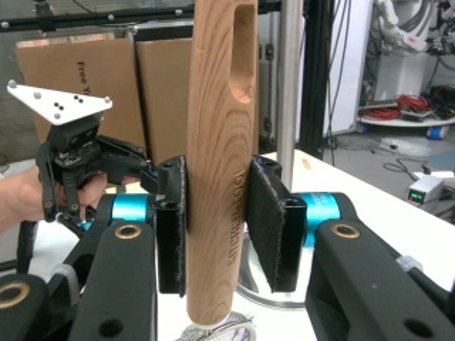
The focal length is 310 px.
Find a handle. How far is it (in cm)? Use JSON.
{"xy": [225, 40], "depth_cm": 8.2}
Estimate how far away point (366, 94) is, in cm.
292.1
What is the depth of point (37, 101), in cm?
28.3
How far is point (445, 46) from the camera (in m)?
2.408
